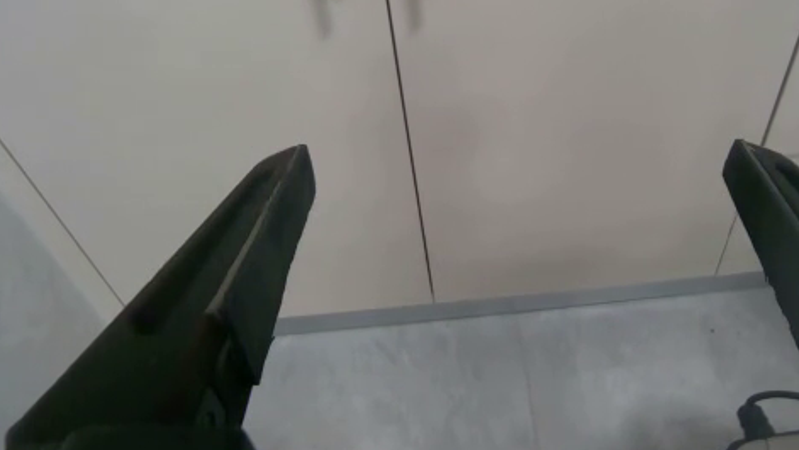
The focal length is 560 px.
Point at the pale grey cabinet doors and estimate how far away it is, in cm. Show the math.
Location: (601, 77)
Opposite edges: (409, 87), (777, 87)
Span in the image = 777 - 409 = 368 px
Real span ≈ 39.1 cm
Depth = focal length × real span / span in the image = 560 × 39.1 / 368 = 59.5 cm
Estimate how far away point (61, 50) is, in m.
0.478
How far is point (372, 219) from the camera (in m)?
0.651
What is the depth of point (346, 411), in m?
0.766
